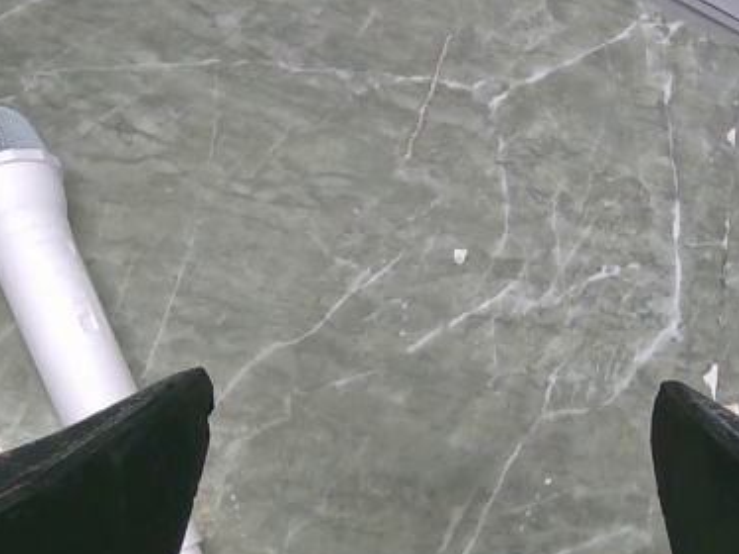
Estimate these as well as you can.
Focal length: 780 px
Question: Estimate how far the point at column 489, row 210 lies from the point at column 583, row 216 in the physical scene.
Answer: Close to 7 centimeters.

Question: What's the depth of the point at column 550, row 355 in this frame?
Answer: Somewhere near 43 centimeters.

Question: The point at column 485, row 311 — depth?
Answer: Somewhere near 44 centimeters.

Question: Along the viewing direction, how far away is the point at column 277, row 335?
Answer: The depth is 40 centimeters.

